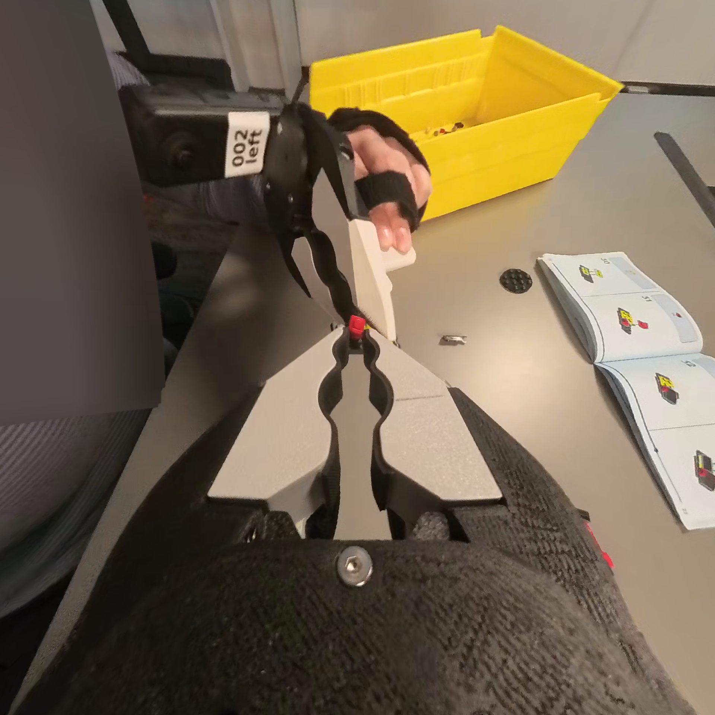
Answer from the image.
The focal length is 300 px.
Which is farther out, point 483,89 or point 495,468? point 483,89
Estimate the real-world distance between point 279,325 and point 329,478. In meters, please. 0.246 m
What's the range from the camera to point 161,435, in meters? 0.247 m
distance from camera to point 657,14, in meters? 1.848 m
Camera-to-point 279,325 range, in meters? 0.300 m
